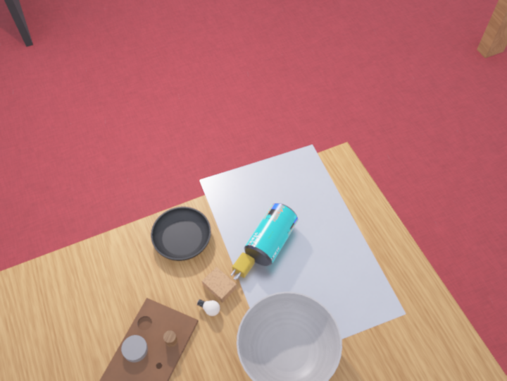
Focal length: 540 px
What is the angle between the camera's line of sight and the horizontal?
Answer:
57°
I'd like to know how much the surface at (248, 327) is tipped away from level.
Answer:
60°
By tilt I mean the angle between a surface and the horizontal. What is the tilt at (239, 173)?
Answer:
0°
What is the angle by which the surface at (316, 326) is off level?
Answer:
45°
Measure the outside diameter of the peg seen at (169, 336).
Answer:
2 cm
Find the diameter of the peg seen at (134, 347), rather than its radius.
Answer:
5 cm
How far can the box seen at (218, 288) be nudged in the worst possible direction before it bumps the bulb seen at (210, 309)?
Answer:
1 cm
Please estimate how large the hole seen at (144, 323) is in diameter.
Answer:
3 cm
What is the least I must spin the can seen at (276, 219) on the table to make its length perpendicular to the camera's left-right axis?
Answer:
31°
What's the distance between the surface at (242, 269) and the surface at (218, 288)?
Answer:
6 cm
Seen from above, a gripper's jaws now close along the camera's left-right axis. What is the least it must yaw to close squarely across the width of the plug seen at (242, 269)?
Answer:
34°
